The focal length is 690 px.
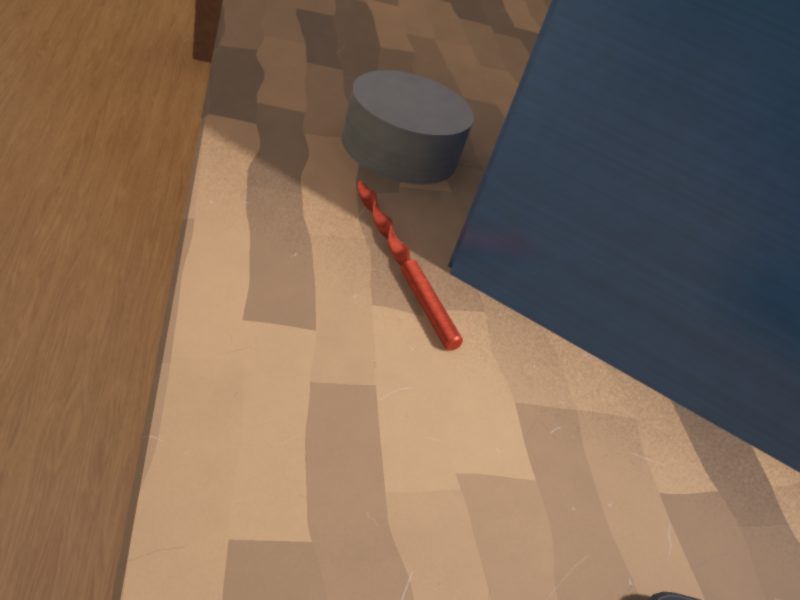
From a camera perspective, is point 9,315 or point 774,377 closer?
point 774,377

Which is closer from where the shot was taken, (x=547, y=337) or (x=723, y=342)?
(x=723, y=342)

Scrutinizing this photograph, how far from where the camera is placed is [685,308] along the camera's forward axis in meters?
0.22

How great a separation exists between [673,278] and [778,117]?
0.185 feet

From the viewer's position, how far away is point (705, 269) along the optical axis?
0.689 ft

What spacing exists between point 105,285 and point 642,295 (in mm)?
959

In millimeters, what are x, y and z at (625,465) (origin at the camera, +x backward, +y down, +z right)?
(-212, 51, 70)

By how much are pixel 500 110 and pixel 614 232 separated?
0.582ft

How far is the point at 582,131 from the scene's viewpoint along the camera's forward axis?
20.7 centimetres

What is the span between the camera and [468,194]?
304 millimetres

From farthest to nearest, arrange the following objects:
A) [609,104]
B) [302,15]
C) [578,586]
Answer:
1. [302,15]
2. [609,104]
3. [578,586]

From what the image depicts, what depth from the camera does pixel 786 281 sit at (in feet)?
0.66

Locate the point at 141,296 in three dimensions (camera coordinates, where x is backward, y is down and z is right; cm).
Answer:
(-103.3, -0.5, -38.8)

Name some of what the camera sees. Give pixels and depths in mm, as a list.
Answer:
- cylinder [406,127]: 282 mm

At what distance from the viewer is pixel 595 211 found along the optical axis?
8.59 inches

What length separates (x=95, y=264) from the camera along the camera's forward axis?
1.06 meters

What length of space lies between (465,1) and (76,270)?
0.78 meters

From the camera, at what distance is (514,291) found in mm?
249
